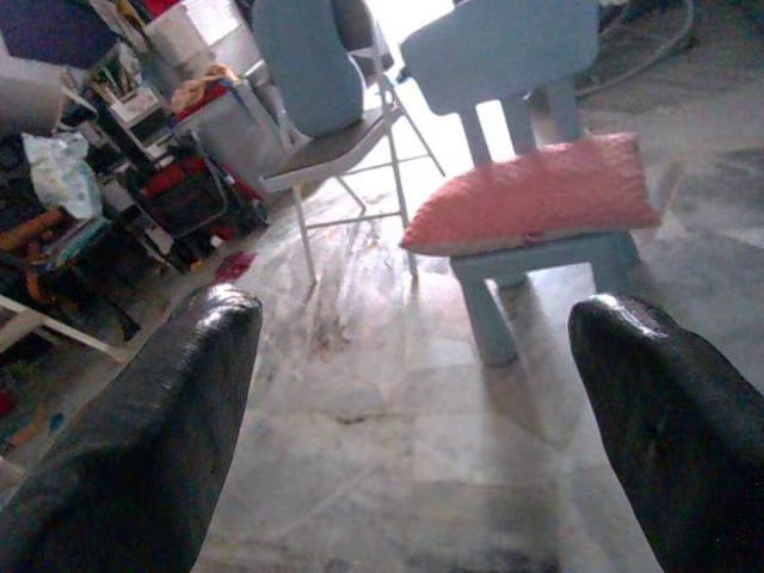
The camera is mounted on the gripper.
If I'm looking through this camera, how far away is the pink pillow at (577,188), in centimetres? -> 79.4 cm
